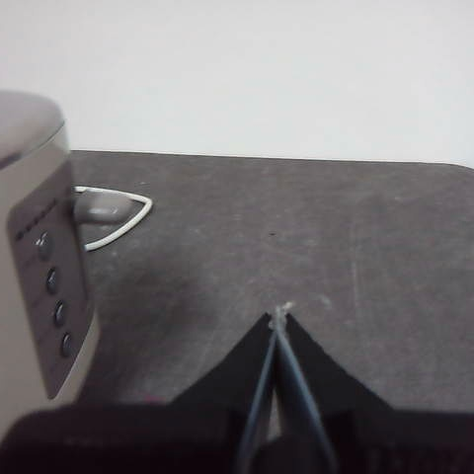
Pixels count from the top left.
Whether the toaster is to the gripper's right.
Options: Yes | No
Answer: No
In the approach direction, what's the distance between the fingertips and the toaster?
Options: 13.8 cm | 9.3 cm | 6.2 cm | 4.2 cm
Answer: 6.2 cm
